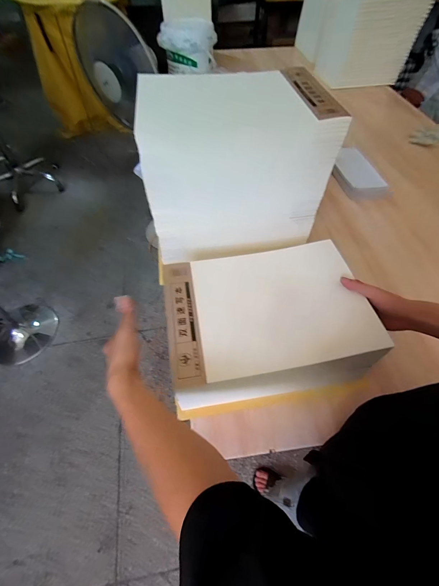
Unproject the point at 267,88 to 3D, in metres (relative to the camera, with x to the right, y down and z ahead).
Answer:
(0.100, -0.425, 0.570)

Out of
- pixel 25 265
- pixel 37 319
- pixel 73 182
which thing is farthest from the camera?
pixel 73 182

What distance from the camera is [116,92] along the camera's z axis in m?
1.097

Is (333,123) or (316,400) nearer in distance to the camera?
(333,123)

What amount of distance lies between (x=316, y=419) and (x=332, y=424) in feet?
0.102

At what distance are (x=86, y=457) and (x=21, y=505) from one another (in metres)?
0.273

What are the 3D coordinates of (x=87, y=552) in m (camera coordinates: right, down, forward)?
(-0.483, 0.947, 1.001)

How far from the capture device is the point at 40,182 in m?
2.175

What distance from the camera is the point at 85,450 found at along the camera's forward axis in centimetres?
120.0

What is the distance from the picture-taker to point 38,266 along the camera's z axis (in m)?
1.793

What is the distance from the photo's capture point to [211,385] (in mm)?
439

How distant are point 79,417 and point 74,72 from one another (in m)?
2.504

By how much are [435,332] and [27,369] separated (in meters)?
1.677

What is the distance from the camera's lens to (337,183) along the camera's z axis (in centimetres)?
90.2

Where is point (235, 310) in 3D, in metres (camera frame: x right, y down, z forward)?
(0.031, 0.033, 0.537)

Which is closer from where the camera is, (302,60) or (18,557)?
(18,557)

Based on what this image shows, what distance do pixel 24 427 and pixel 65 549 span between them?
20.58 inches

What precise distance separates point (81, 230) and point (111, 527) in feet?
5.306

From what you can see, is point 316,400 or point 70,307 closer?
point 316,400

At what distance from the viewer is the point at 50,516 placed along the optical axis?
1.073m

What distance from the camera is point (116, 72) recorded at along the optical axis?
107.5cm

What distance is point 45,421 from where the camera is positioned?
1273 mm

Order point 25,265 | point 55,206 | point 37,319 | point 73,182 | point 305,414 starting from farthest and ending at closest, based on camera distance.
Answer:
1. point 73,182
2. point 55,206
3. point 25,265
4. point 37,319
5. point 305,414
